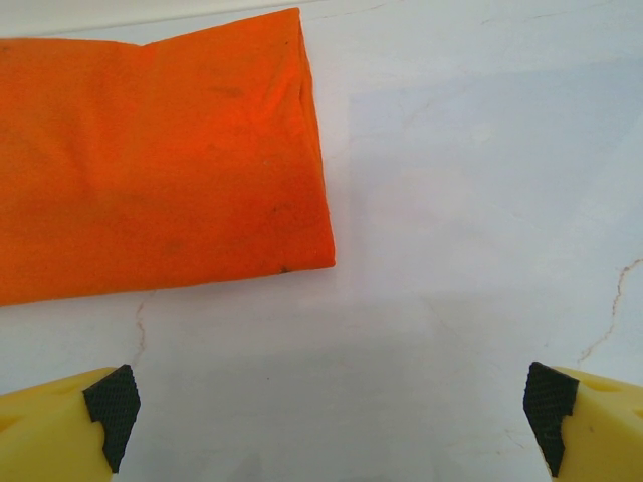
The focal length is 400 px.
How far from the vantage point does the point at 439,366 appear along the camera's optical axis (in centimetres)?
15.8

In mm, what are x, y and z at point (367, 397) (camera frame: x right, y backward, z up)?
(18, -153, -61)

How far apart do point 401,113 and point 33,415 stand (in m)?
0.234

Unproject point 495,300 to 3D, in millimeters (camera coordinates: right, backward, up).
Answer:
(76, -172, -26)

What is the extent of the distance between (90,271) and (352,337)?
120 mm

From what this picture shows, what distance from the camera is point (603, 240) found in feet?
0.607

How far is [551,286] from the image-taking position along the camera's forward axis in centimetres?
17.4

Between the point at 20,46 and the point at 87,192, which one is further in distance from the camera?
the point at 20,46

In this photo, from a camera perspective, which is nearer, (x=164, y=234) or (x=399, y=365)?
(x=399, y=365)

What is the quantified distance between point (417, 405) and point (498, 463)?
0.107 ft

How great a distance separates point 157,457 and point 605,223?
0.223 meters

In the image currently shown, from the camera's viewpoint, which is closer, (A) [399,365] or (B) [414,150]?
(A) [399,365]

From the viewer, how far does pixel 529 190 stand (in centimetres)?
20.6

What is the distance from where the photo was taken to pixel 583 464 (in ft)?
0.242

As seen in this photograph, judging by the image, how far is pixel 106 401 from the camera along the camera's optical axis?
3.28 inches

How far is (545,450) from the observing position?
0.283 feet

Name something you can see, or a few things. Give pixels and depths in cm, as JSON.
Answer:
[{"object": "orange shirt", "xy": [151, 151], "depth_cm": 21.8}]

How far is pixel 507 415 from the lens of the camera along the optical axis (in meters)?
0.145
